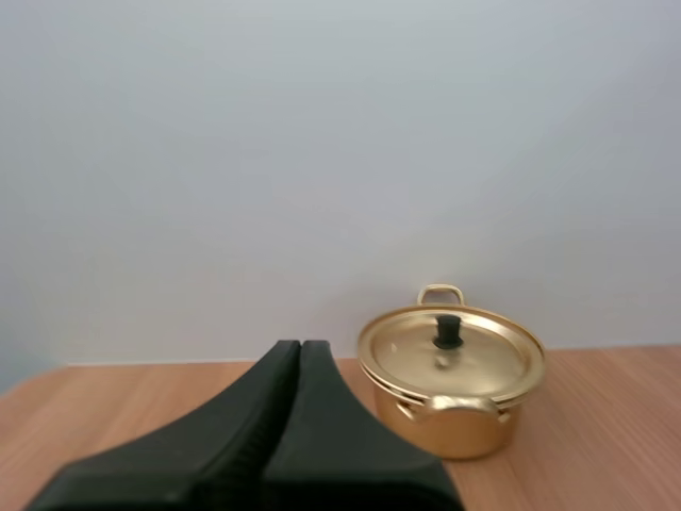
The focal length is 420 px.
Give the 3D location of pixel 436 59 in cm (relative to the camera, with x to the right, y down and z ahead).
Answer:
(8.6, -19.1, 40.1)

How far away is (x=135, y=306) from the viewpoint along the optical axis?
0.480 meters

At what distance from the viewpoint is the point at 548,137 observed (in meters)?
0.430

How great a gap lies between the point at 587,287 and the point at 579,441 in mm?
193

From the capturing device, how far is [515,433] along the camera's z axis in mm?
378

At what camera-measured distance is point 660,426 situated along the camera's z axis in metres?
0.382

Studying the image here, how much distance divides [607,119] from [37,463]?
0.629m

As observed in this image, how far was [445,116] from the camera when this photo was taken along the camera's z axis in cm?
42.0

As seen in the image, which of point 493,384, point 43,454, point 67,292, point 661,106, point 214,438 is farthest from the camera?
point 67,292

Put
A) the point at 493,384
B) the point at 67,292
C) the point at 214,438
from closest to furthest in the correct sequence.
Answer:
1. the point at 214,438
2. the point at 493,384
3. the point at 67,292

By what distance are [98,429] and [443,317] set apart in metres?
0.346

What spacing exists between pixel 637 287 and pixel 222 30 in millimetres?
538

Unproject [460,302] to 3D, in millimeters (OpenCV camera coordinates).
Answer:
(128, 55, 473)

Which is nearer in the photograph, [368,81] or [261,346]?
[368,81]

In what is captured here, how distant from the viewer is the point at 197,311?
0.485 meters

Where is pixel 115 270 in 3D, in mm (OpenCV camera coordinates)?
(-263, 19, 465)

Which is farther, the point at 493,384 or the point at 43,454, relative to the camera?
the point at 43,454

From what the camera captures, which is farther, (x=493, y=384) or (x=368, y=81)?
(x=368, y=81)

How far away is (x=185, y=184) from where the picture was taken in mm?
435

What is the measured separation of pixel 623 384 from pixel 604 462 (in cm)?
13.3

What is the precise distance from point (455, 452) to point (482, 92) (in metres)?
0.339

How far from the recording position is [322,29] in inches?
15.30

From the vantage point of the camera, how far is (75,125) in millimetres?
410
